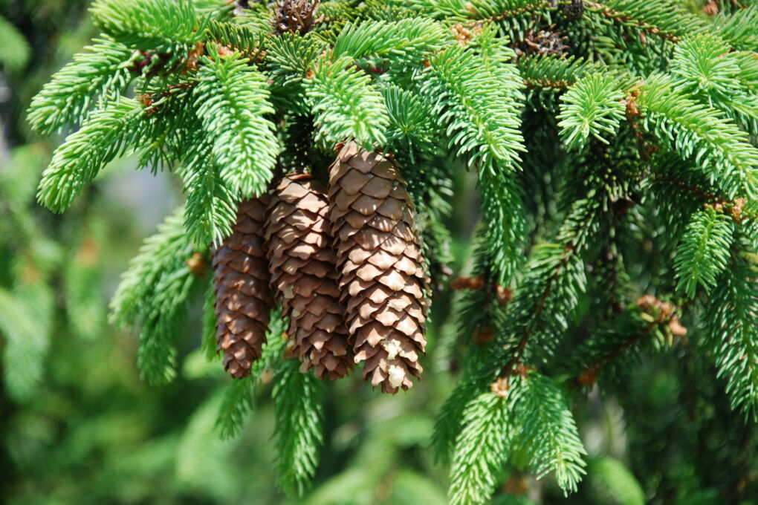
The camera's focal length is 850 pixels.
Work out which of the spot at (302, 408) and the spot at (402, 353) is closer to the camera.
=> spot at (402, 353)
Work out which of the pine cone at pixel (379, 267) and the spot at (585, 15) is closer to the camera.
=> pine cone at pixel (379, 267)
Between the pine cone at pixel (379, 267) and the spot at (302, 408), what's the distance? (Unit: metres) Leave out the unit.
=> 0.138
The spot at (744, 295) closer than 0.2 metres to the lens?
=> no
What distance is there between the spot at (744, 295) and the spot at (402, 353)? (Unit: metres) Leave out the unit.
=> 0.175
